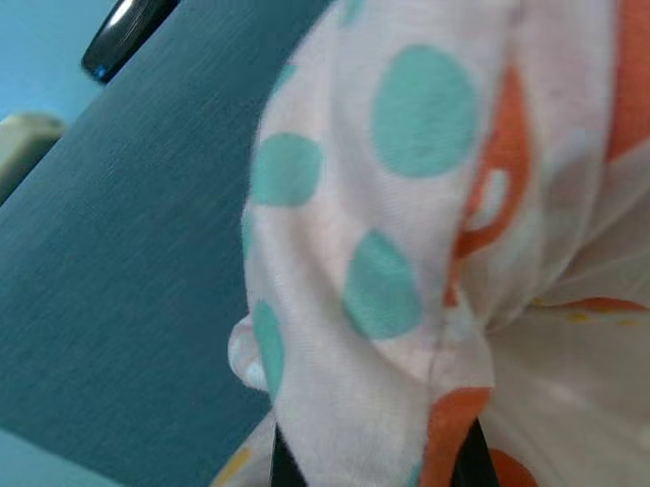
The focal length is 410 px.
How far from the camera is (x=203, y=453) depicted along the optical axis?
0.261m

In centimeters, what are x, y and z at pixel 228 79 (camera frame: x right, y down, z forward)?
(-5.2, -8.6, 22.0)

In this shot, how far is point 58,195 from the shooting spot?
219 millimetres

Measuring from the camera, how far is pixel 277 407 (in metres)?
0.067

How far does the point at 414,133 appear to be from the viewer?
0.062 meters

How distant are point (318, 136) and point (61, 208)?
0.669 feet

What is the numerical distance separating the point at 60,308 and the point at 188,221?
0.279ft

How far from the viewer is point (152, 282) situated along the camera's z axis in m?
0.233

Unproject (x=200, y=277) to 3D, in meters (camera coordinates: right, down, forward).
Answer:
(-0.072, 0.022, 0.237)

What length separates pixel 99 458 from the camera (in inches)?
9.77

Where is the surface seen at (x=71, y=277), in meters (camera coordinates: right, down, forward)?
(-0.139, 0.021, 0.225)

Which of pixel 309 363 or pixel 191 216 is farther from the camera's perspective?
pixel 191 216

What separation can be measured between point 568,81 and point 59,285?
0.816 ft

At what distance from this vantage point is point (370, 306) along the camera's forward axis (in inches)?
2.42

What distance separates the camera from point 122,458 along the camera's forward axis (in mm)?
251

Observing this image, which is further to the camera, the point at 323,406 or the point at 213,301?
the point at 213,301

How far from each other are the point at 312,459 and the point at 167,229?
193 mm

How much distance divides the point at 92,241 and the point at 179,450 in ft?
0.460

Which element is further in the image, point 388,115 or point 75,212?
point 75,212

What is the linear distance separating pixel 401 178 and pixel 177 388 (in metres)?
0.234

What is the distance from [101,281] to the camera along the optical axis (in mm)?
228
